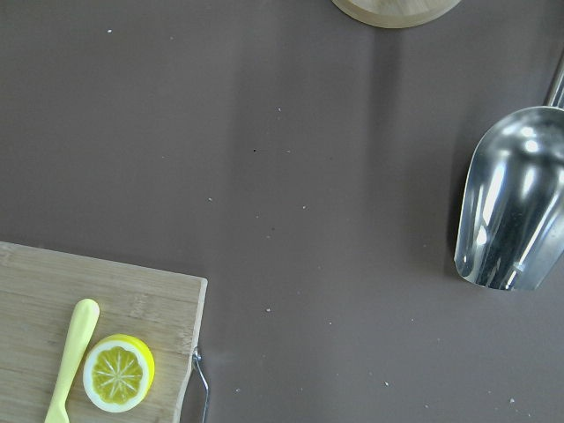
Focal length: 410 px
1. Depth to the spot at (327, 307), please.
14.1 inches or so.
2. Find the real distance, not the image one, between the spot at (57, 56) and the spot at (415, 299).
Roughly 15.9 inches in a straight line.
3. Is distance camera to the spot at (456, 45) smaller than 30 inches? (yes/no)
Yes
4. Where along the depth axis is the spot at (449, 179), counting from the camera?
The spot at (449, 179) sits about 14.0 inches away.
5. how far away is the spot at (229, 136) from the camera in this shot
The camera is 14.7 inches from the spot at (229, 136).
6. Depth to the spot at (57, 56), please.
Its depth is about 15.5 inches.
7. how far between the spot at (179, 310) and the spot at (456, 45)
Just about 13.3 inches.
